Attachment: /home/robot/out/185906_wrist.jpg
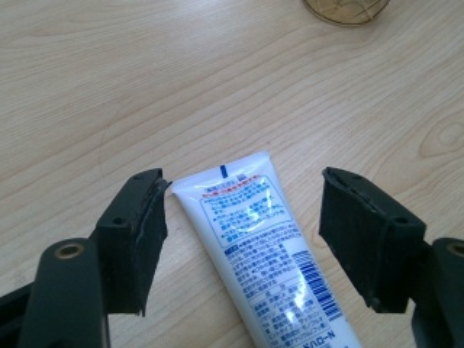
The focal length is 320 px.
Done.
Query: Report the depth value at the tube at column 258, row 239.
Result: 154 mm
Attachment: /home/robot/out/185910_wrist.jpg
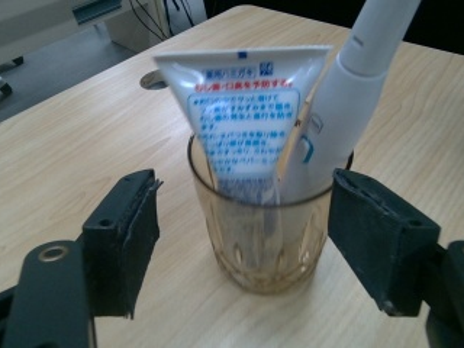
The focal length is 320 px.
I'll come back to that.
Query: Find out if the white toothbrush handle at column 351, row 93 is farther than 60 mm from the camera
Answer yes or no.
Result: yes
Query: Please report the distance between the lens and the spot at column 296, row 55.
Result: 140 mm
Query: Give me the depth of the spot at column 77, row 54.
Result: 1710 mm
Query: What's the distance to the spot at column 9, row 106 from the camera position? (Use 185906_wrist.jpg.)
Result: 197 mm
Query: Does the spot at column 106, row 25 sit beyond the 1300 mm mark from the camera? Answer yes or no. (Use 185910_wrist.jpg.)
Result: yes
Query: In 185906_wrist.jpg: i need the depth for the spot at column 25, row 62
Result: 212 mm
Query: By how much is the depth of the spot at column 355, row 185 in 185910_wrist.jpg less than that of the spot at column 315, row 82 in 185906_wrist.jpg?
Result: 141 mm
